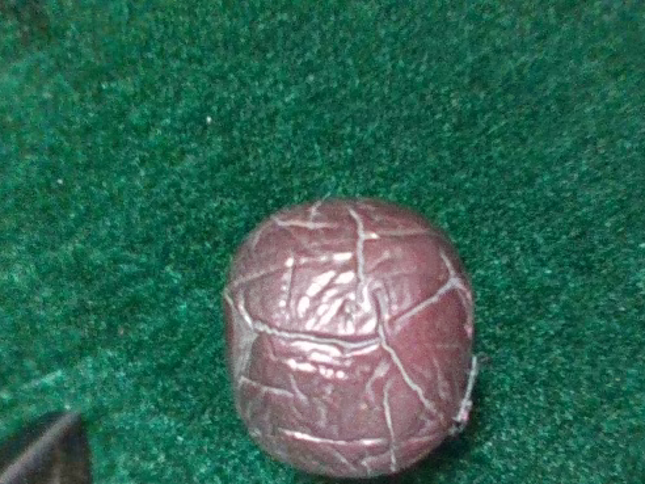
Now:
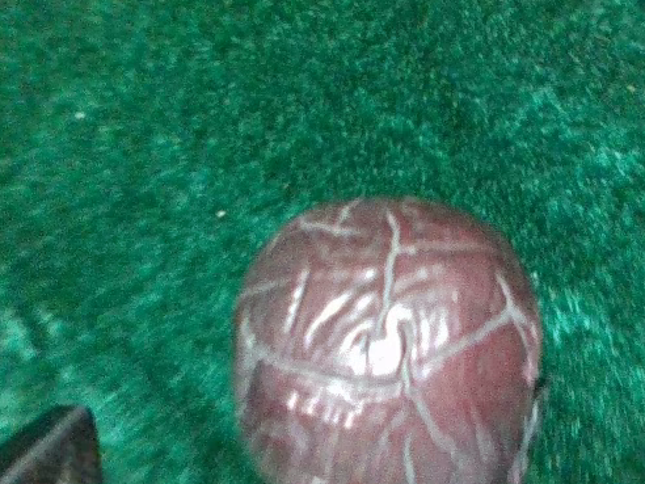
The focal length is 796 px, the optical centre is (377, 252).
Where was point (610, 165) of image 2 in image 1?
out of view
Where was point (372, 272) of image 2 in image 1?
moved
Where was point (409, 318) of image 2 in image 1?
moved
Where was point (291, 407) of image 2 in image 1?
moved
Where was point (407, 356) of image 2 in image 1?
moved
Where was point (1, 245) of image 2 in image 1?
out of view
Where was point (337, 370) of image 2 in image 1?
moved
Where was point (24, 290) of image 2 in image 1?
out of view
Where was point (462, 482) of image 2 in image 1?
moved
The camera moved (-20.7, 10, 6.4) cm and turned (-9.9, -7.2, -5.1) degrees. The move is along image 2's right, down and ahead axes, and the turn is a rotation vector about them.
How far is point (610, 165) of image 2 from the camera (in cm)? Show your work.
In image 1: out of view, so can't triangulate
Depth by eye ≈ 16.4 cm
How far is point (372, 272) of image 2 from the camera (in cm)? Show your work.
In image 1: it moved, so can't triangulate
Depth by eye ≈ 12.0 cm
